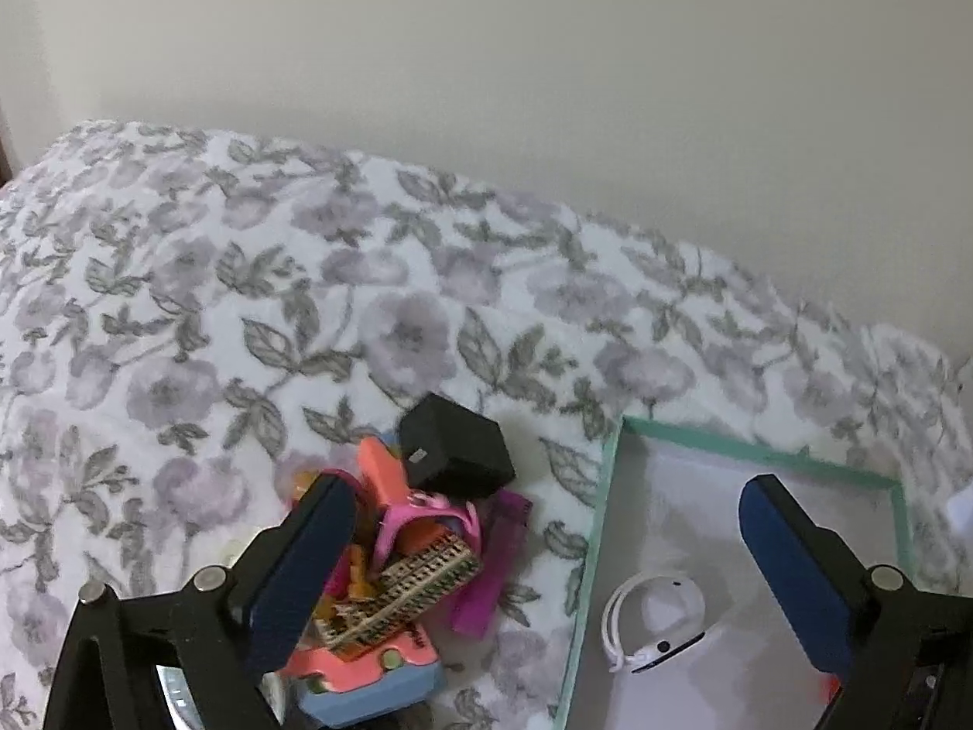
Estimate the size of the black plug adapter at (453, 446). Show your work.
Physical size: about 5.3 cm
Edges: (441, 395), (466, 499)
Size in pixels = sqrt((466 - 441)^2 + (499 - 395)^2) = 107 px
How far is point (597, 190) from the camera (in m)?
0.420
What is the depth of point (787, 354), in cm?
36.3
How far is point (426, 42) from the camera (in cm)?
35.2
